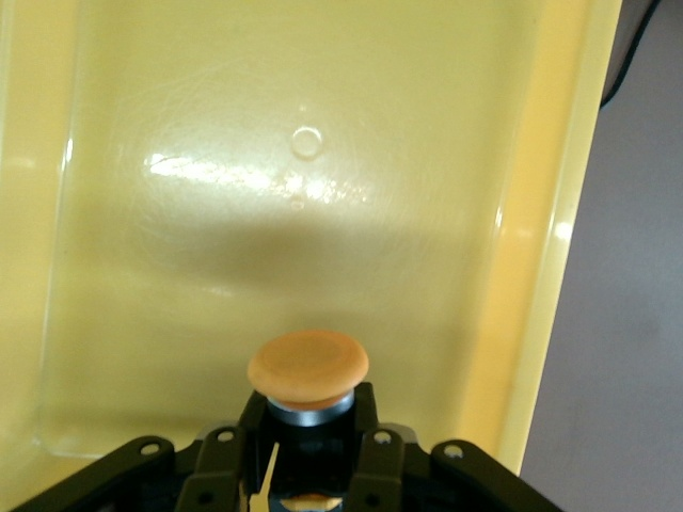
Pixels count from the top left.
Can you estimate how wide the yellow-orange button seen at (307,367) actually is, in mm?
About 41 millimeters.
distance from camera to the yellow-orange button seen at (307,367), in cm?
Close to 13.9 centimeters.
